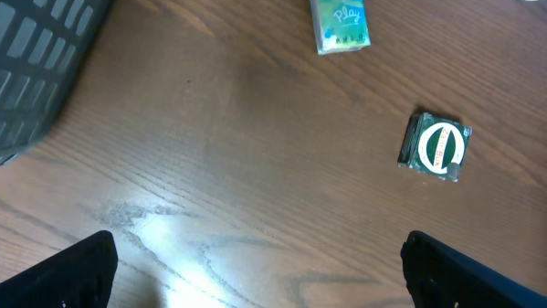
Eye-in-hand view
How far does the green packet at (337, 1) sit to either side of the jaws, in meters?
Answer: right: 0.081 meters
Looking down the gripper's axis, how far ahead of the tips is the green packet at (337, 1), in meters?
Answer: around 0.257 meters
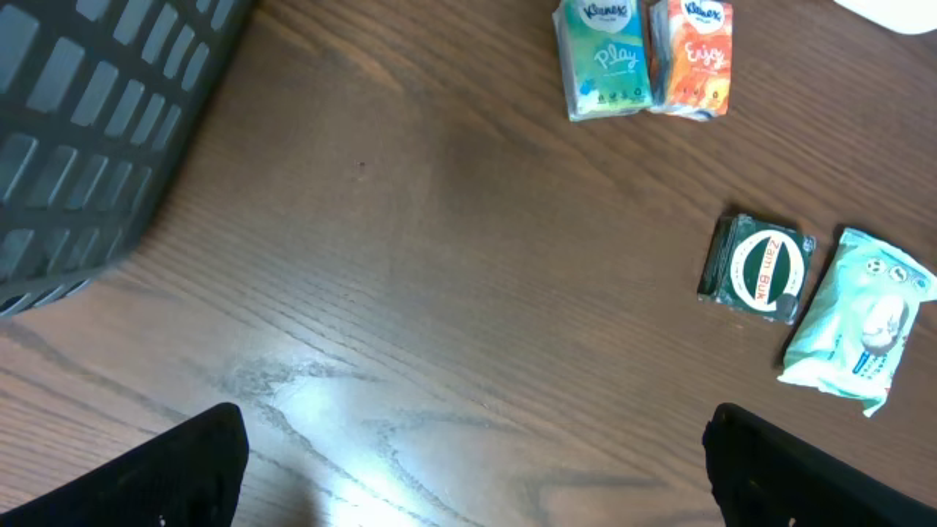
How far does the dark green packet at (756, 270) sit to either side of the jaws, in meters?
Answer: right: 0.195 meters
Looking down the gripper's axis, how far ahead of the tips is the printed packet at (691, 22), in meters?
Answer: around 0.269 meters
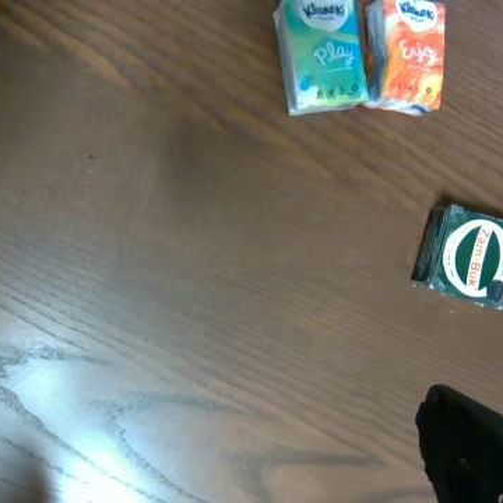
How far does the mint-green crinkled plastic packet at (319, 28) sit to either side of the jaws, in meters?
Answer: right: 0.081 meters
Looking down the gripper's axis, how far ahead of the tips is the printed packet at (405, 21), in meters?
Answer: around 0.269 meters
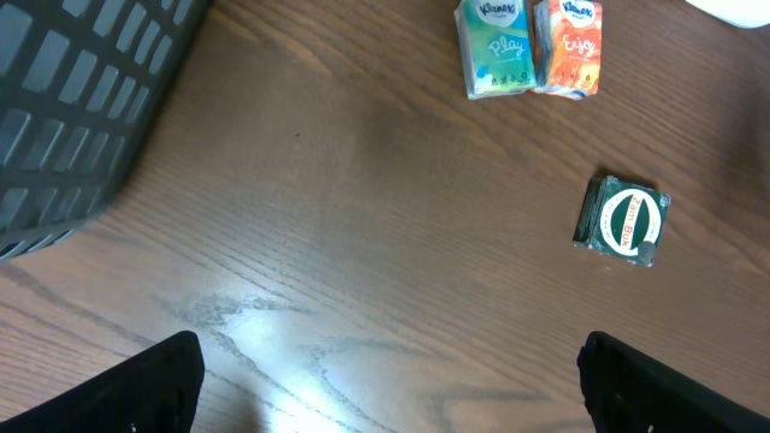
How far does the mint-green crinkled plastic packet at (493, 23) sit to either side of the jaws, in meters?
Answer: right: 0.082 meters
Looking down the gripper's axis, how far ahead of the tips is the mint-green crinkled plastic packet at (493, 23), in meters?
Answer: around 0.264 meters
